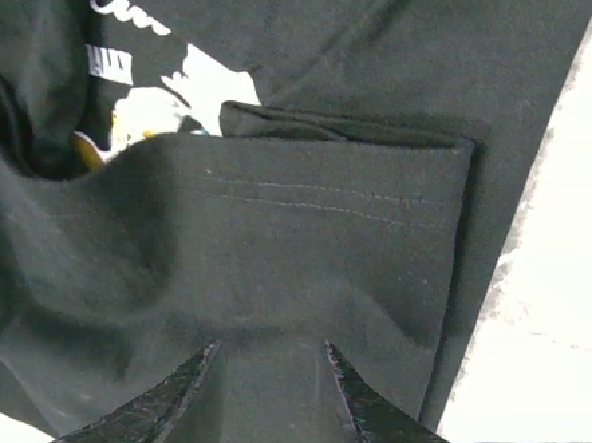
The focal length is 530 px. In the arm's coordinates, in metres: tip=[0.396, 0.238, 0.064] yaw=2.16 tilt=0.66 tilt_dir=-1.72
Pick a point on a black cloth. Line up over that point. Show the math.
Black cloth: pixel (272, 237)
Spot straight below the gripper: (330, 298)
Error right in the image: about -0.021 m
Error up in the image: about 0.019 m
Image right, in the arm's axes = (cos(yaw), sin(yaw)) = (cos(2.16), sin(2.16)) = (-0.556, 0.831)
Image up, in the arm's axes = (-sin(yaw), cos(yaw)) = (-0.831, -0.556)
Move = error right * image right + error up * image up = -0.021 * (-0.556, 0.831) + 0.019 * (-0.831, -0.556) = (-0.004, -0.028) m
Goal = tip + move = (0.396, 0.238) + (-0.004, -0.028) = (0.392, 0.210) m
Length of the move = sqrt((-0.004)^2 + (-0.028)^2) = 0.028 m
Lined up already (within 0.02 m)? 0.028 >= 0.02, so no
